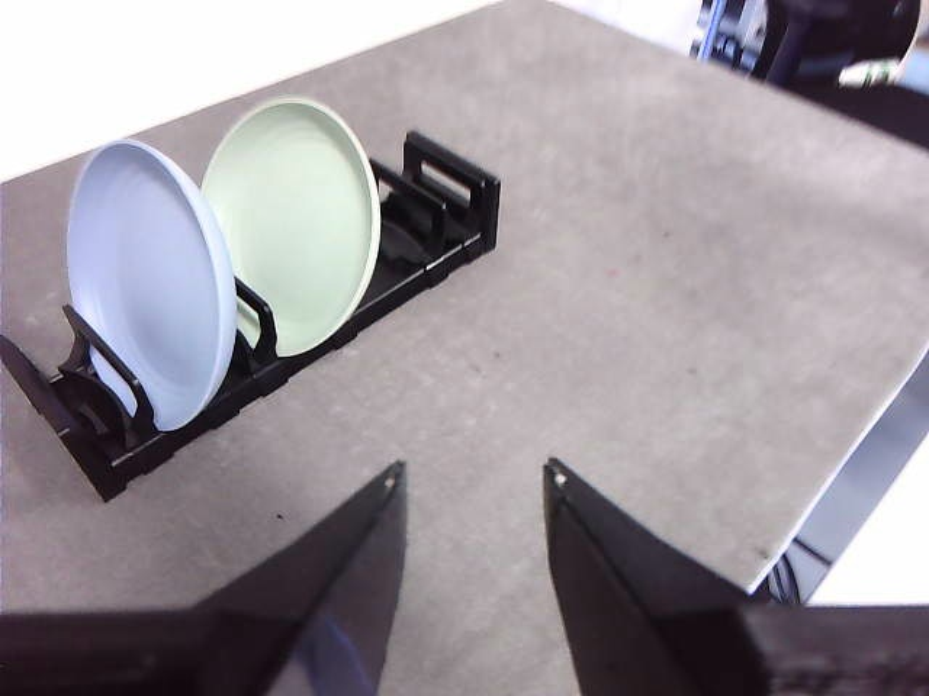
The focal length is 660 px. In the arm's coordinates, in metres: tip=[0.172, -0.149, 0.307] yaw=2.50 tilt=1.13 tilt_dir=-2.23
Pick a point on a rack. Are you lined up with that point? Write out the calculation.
Rack: pixel (267, 348)
Spot straight below the gripper: below the picture
Gap right in the picture ≈ -0.152 m
Gap up in the picture ≈ 0.285 m
Picture right, in the arm's axes = (cos(yaw), sin(yaw)) = (cos(2.50), sin(2.50)) = (-0.801, 0.598)
Picture up, in the arm's axes = (-sin(yaw), cos(yaw)) = (-0.598, -0.801)
Move = gap right × picture right + gap up × picture up = -0.152 × (-0.801, 0.598) + 0.285 × (-0.598, -0.801) = (-0.049, -0.319) m
Goal = tip + move = (0.172, -0.149) + (-0.049, -0.319) = (0.123, -0.468) m
Length of the move = √((-0.049)² + (-0.319)²) = 0.323 m
Lined up (within 0.02 m)? 0.323 ≥ 0.02, so no
